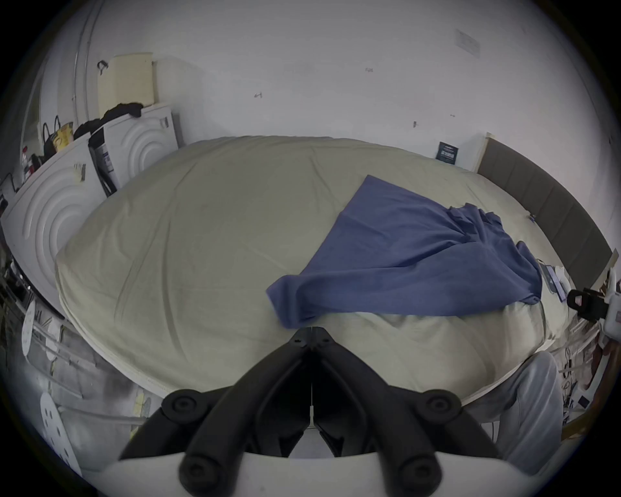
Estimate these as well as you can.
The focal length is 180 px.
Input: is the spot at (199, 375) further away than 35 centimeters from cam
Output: No
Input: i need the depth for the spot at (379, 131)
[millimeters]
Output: 951 millimeters
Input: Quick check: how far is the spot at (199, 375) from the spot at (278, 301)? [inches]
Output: 5.2 inches
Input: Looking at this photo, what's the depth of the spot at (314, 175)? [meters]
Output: 0.493 meters
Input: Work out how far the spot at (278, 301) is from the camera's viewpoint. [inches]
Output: 7.8 inches
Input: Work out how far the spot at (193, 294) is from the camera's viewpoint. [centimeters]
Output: 22.2 centimeters
